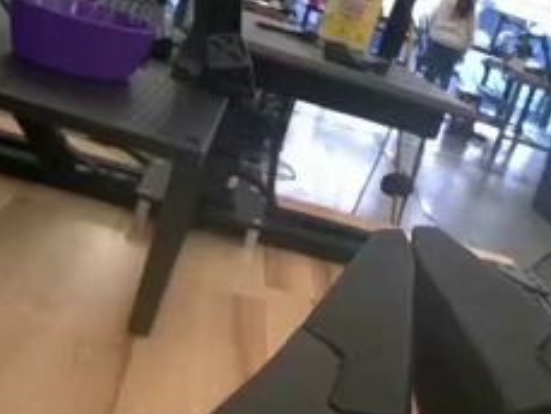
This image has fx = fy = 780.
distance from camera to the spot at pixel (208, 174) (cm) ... 75.3
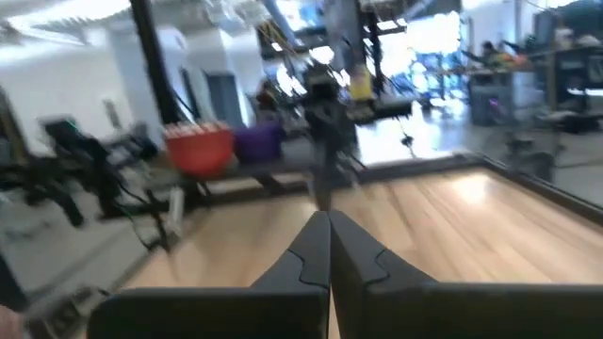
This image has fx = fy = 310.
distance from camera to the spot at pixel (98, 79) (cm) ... 442.7
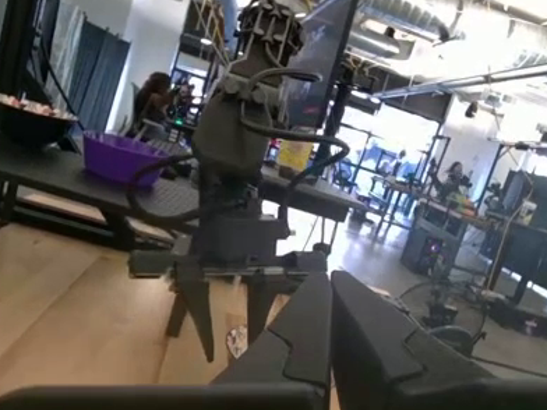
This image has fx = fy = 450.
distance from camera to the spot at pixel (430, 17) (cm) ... 379.5
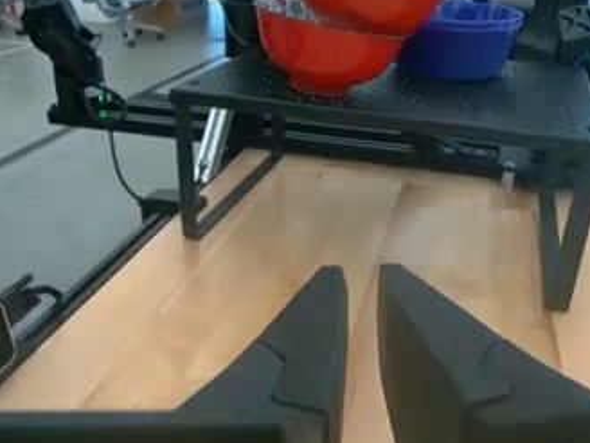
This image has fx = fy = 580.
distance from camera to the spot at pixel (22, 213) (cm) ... 236.6
